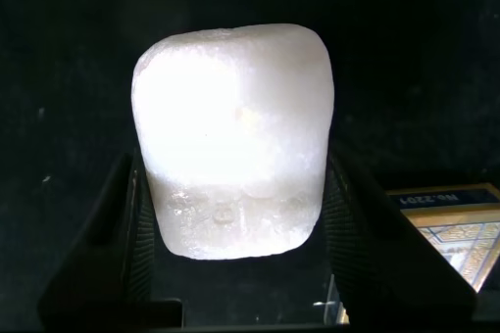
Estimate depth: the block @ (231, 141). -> 10 cm
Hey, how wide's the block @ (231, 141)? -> 6 cm
